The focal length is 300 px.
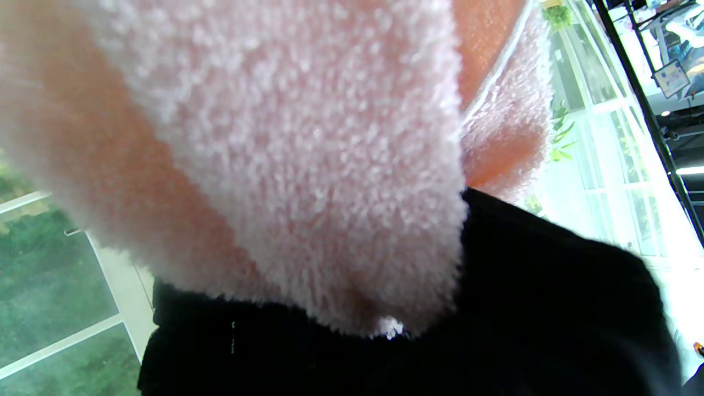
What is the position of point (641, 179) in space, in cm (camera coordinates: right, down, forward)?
(73.0, -5.0, 71.7)

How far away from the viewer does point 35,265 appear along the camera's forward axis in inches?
16.64

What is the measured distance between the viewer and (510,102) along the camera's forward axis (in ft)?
0.31

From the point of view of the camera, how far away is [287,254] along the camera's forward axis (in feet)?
0.20

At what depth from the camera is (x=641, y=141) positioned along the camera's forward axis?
0.72 meters

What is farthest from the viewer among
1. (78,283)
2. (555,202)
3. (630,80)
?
(630,80)

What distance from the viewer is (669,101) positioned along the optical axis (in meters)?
3.14

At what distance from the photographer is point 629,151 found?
2.329 feet

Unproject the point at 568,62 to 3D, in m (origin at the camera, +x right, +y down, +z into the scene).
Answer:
(0.526, -0.316, 0.686)

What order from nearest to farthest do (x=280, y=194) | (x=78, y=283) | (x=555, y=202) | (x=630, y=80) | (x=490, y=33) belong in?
(x=280, y=194) < (x=490, y=33) < (x=78, y=283) < (x=555, y=202) < (x=630, y=80)

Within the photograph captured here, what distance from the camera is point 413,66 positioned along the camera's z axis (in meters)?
0.06

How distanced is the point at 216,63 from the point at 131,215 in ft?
0.12

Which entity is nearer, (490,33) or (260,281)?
(260,281)

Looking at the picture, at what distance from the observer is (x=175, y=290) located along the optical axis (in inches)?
2.47

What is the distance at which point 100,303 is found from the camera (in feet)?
1.44

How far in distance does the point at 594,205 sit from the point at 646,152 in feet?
0.62

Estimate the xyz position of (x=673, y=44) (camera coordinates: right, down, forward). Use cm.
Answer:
(340.8, -159.1, 299.1)

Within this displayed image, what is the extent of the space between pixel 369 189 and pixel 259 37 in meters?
0.03

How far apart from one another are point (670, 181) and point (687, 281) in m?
0.25

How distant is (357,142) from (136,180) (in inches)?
1.76

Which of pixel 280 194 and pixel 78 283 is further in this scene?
pixel 78 283

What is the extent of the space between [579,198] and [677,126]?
4437 mm

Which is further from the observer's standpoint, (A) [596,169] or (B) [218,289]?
(A) [596,169]
